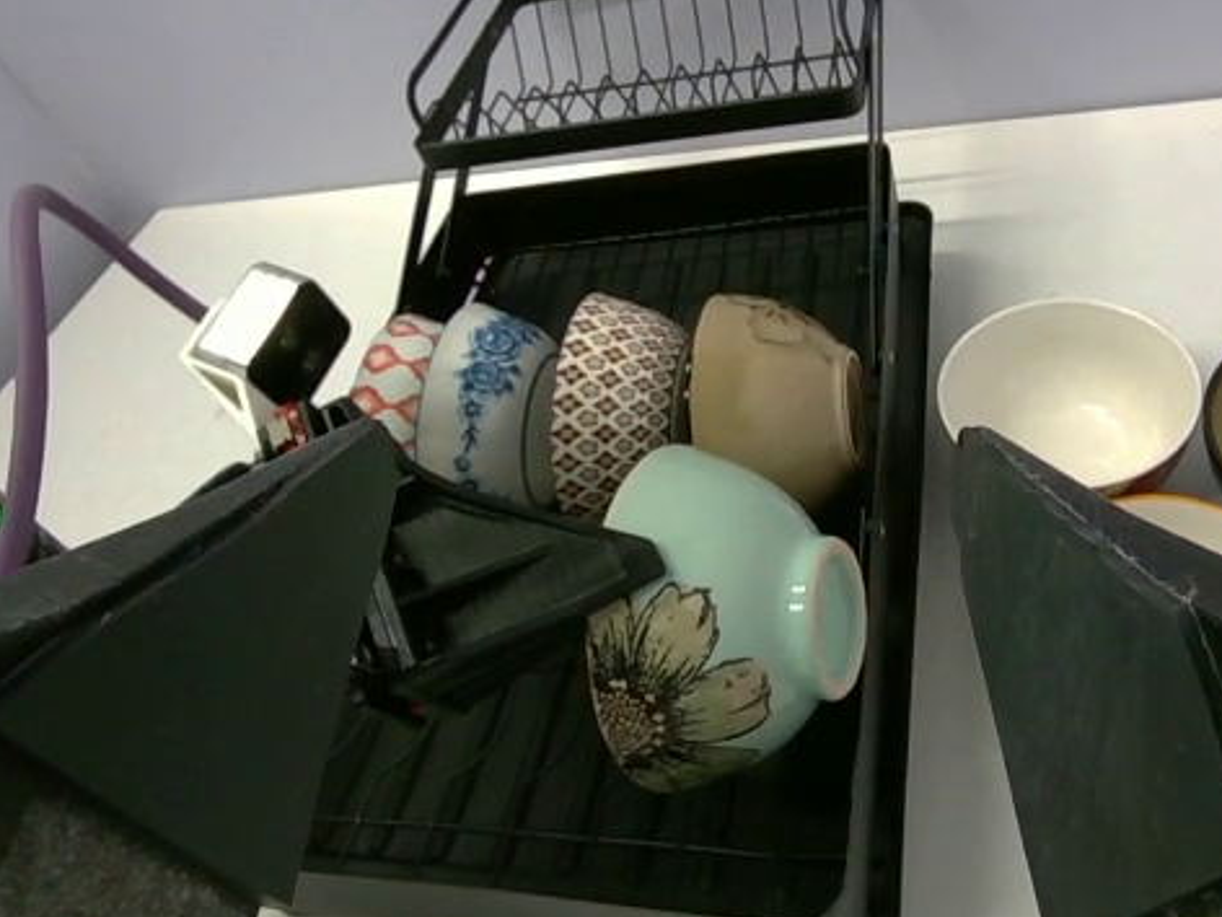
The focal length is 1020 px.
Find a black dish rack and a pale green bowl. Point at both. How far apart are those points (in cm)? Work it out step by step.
Black dish rack: at (506, 793), depth ≈ 43.9 cm
Pale green bowl: at (713, 661), depth ≈ 32.4 cm
Offset across the image ≈ 13.1 cm
Depth offset = 43.9 − 32.4 = 11.5 cm
Distance = √(offset across the image² + depth offset²) = √(13.1² + 11.5²) = 17.4 cm
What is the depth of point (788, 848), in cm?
38.9
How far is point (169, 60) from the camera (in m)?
0.858
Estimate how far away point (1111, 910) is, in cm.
8.9
